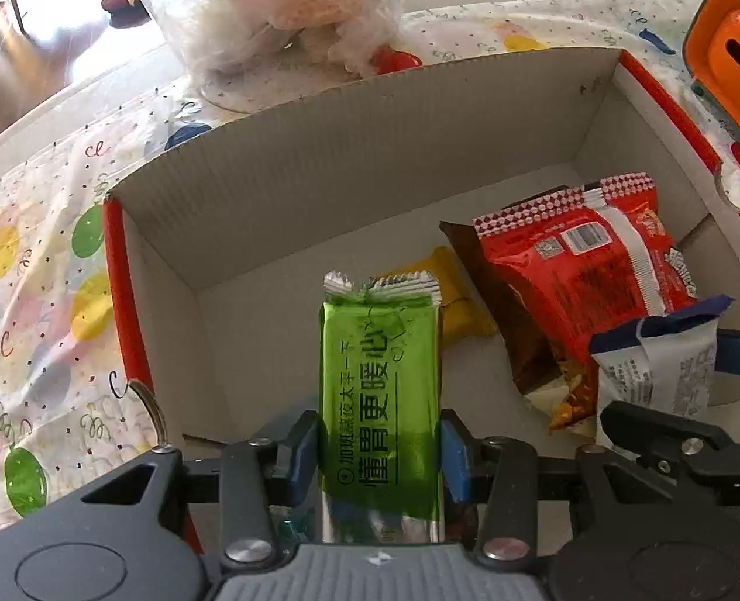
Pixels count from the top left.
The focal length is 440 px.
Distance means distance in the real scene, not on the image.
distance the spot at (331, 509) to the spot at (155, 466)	7 centimetres
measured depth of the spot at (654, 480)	7 centimetres
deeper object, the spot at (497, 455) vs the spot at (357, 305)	The spot at (357, 305)
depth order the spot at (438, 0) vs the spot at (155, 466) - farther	The spot at (438, 0)
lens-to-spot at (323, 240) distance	26 centimetres
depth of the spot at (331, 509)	14 centimetres
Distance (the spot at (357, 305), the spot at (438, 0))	39 centimetres
